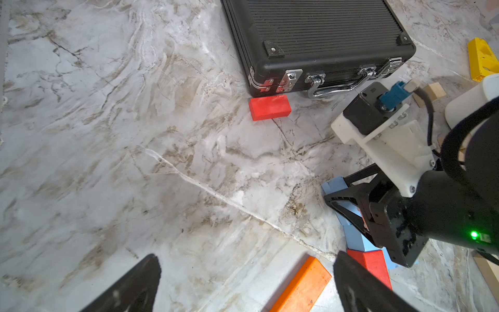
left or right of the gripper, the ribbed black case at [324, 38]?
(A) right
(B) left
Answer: A
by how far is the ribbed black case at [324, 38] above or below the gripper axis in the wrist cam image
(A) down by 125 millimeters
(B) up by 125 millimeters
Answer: B
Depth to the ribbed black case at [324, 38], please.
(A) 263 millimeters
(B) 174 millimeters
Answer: A
